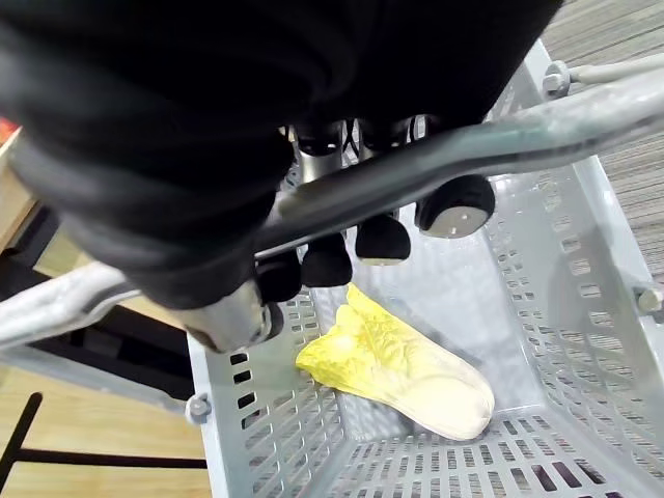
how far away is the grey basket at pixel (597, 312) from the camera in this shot The grey basket at pixel (597, 312) has a depth from the camera of 170 millimetres.
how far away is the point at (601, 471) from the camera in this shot The point at (601, 471) has a depth from the camera of 183 millimetres.
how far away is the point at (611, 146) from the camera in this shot The point at (611, 146) has a depth from the camera of 72 millimetres.
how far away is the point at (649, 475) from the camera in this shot The point at (649, 475) has a depth from the camera of 158 millimetres.
